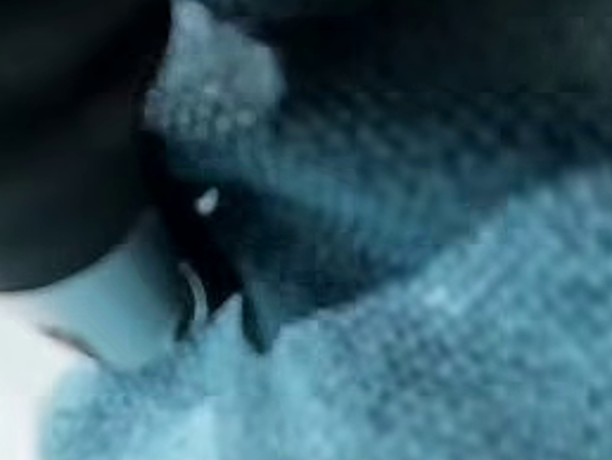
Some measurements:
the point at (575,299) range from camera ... 2.7 inches
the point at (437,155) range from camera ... 2.9 inches
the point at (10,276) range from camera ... 3.0 inches
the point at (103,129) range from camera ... 2.6 inches
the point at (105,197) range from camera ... 2.9 inches
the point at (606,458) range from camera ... 2.5 inches
